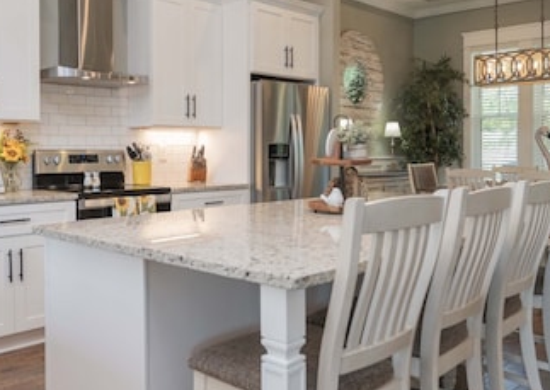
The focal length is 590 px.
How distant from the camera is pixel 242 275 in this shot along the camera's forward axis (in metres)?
1.36

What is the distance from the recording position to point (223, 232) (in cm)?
195

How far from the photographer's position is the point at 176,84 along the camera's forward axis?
4.56 metres

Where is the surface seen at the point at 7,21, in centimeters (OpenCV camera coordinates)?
(-164, -107, 348)

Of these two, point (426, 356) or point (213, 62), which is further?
point (213, 62)

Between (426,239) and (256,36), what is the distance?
3.52 meters

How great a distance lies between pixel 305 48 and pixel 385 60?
2609mm

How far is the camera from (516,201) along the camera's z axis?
210 centimetres

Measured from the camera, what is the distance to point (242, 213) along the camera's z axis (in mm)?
2520

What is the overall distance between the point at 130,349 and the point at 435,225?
37.4 inches

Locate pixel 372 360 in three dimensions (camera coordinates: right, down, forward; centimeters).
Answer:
(24, 41, 151)

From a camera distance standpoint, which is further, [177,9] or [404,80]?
[404,80]

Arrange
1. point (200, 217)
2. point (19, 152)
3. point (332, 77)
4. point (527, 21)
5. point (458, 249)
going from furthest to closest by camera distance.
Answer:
point (527, 21), point (332, 77), point (19, 152), point (200, 217), point (458, 249)

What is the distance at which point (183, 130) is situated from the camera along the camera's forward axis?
4.96 meters

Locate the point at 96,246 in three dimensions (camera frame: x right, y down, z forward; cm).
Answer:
(-53, 15, 173)

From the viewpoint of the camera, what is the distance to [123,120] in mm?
4619

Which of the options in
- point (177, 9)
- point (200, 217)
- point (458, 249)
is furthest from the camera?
point (177, 9)

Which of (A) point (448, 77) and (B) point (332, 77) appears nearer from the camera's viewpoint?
(B) point (332, 77)

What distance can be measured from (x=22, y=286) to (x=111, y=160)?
1.33 meters

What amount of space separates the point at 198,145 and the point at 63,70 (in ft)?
4.92

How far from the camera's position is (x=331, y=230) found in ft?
6.67

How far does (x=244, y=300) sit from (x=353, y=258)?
0.76 metres

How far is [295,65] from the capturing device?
5.11 meters
